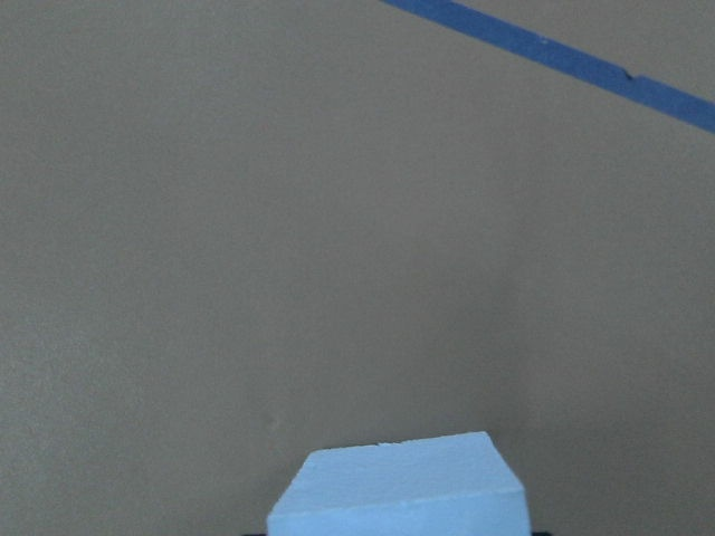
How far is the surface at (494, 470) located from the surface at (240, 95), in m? 0.158 meters
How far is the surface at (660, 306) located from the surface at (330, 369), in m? 0.116 meters
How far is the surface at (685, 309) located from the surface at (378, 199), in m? 0.112 meters
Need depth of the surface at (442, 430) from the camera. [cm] 18.1 centimeters
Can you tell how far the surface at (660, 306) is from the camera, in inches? 7.0 inches
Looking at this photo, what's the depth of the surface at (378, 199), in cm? 19.0 centimeters
